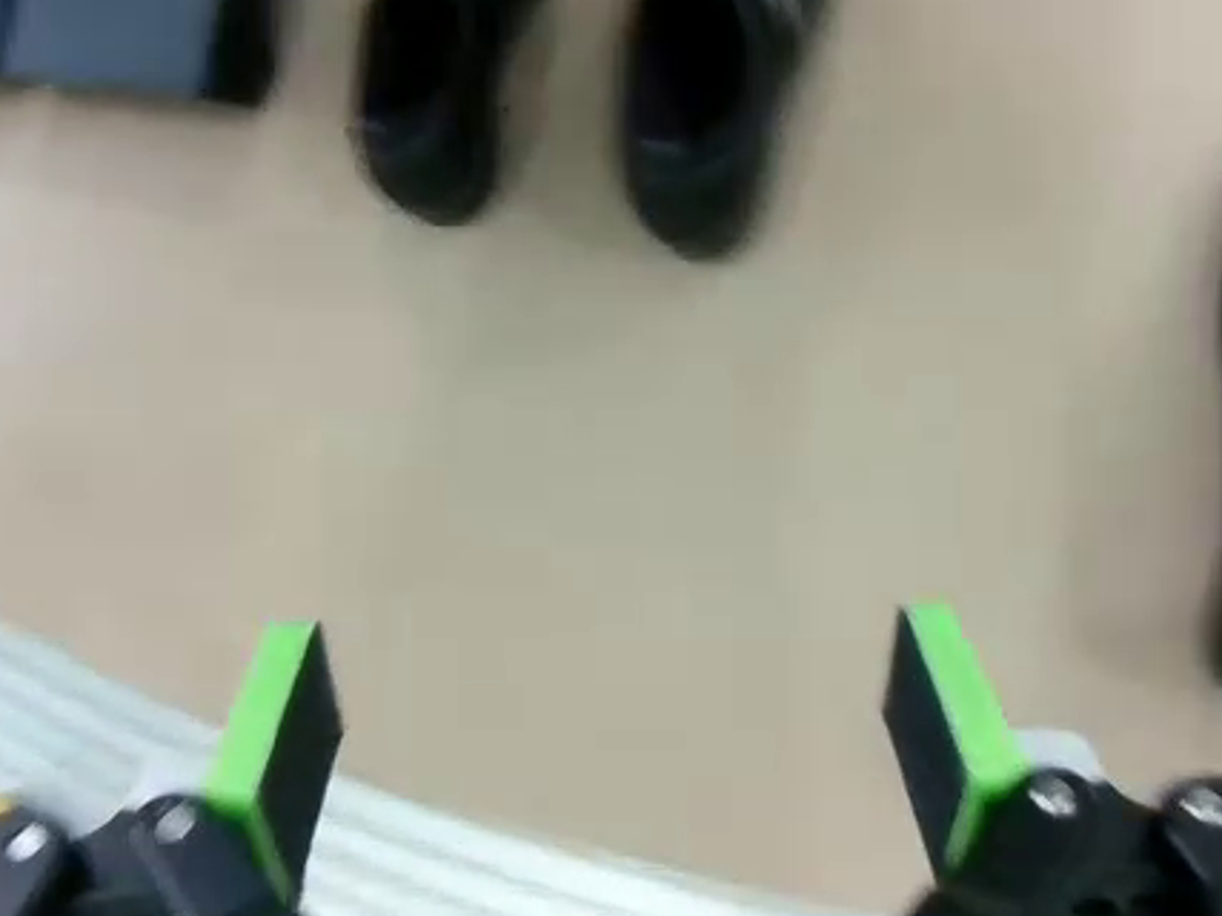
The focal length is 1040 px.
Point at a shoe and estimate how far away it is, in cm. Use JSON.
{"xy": [731, 4], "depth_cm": 48.7}
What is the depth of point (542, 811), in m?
0.49
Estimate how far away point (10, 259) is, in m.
0.69
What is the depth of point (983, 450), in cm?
47.7
